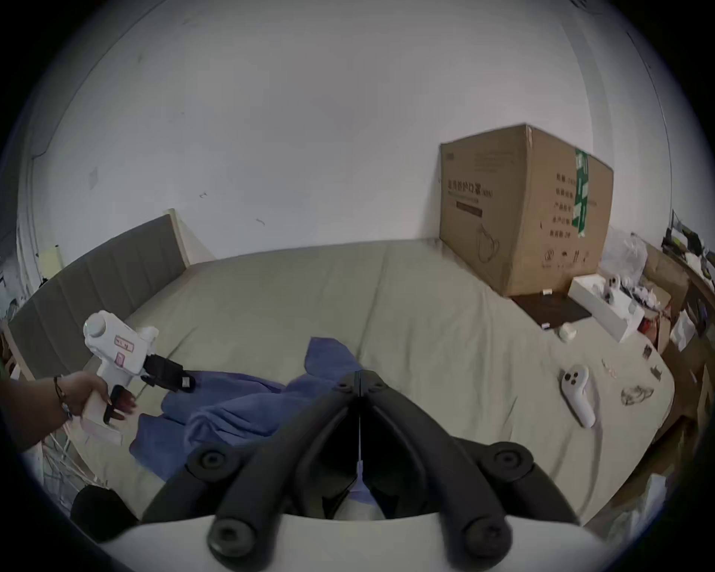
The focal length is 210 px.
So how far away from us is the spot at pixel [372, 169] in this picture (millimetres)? 898
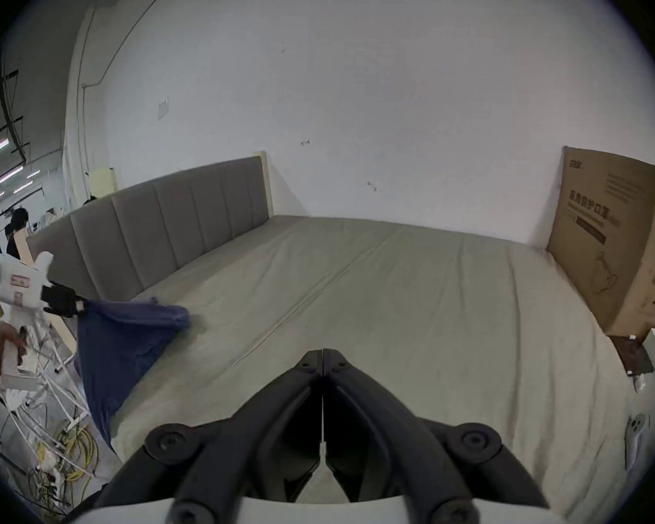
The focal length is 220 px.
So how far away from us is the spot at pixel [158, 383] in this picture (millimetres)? 296
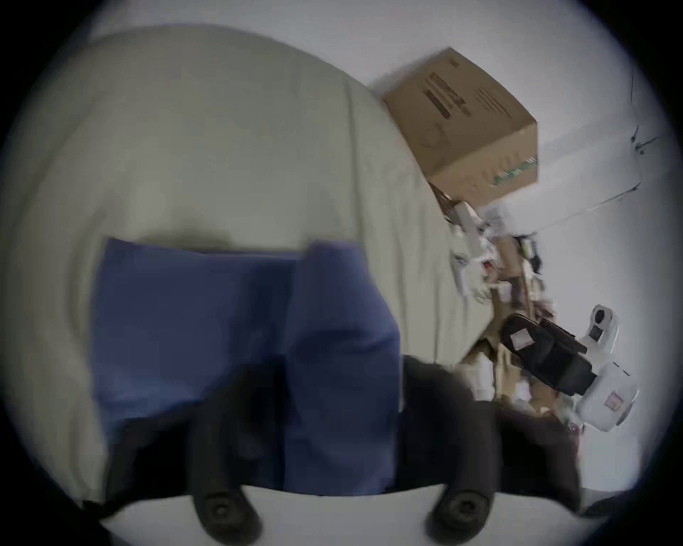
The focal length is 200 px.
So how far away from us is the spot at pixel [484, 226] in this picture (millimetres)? 777
